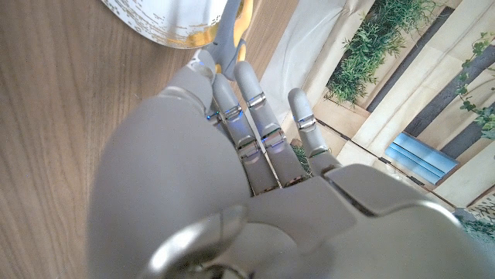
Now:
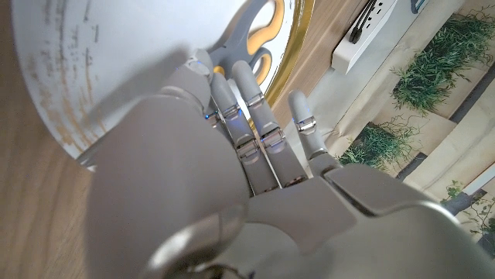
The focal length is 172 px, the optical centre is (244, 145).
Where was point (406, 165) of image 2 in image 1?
[427, 29]
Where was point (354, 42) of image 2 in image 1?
out of view
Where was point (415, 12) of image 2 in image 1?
out of view
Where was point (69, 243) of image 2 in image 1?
[96, 98]
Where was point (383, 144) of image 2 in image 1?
[401, 10]
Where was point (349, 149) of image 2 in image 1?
[361, 28]
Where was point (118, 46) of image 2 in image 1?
out of view
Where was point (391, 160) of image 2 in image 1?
[409, 28]
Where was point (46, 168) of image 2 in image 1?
out of view
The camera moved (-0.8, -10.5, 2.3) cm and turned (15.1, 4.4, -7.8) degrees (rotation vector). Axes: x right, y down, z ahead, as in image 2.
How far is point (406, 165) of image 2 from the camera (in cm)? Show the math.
In image 1: (427, 29)
Lens distortion: small, but non-square pixels can throw off triangulation
Depth by eye: about 38.8 cm
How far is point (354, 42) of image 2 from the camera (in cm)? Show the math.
In image 1: out of view, so can't triangulate
Depth by eye: about 36.6 cm
